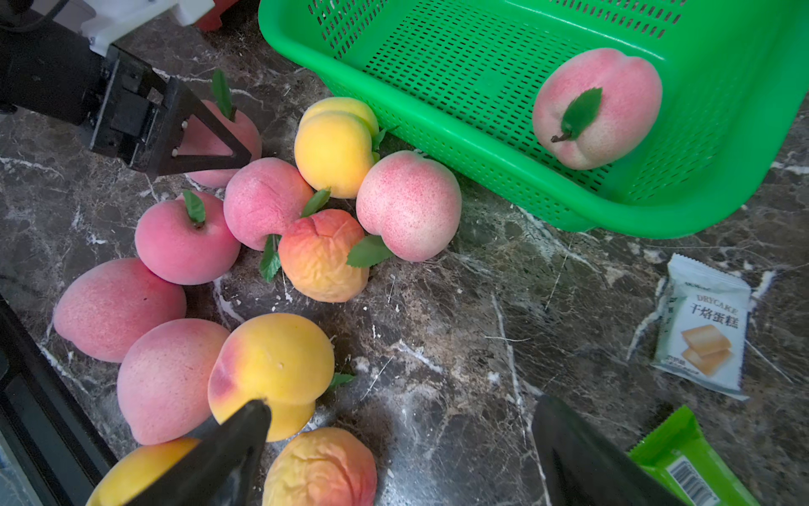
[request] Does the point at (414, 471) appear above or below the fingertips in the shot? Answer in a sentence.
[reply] In the shot, the point at (414, 471) is below the fingertips.
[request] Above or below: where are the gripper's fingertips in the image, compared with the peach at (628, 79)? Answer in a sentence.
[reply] In the image, the gripper's fingertips are below the peach at (628, 79).
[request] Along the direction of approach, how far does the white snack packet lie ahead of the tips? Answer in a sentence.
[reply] The forward distance from the fingertips along the gripper's pointing direction to the white snack packet is 0.10 metres.
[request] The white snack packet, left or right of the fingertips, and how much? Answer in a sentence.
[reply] The arm's lateral step to align the jaws with the white snack packet is 0.21 metres to the right.
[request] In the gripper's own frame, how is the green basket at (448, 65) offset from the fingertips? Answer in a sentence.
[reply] The hand-frame displacement from the fingertips to the green basket at (448, 65) is 0.05 metres to the right, 0.12 metres up and 0.30 metres forward.
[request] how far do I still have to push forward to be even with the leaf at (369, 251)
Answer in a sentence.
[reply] Along the tool axis, the leaf at (369, 251) sits beyond the tool tip by 0.13 metres.
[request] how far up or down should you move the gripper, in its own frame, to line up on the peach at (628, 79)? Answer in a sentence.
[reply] For the arm to point straight at the peach at (628, 79), its up/down shift in the gripper's frame is 0.10 metres up.
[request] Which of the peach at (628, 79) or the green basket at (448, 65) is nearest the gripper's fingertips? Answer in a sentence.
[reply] Measured against the peach at (628, 79) and the green basket, the gripper tips sit closer to the peach.
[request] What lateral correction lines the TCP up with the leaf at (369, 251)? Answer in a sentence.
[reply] The lateral offset of the leaf at (369, 251) from the gripper fingertips is 0.03 metres to the left.
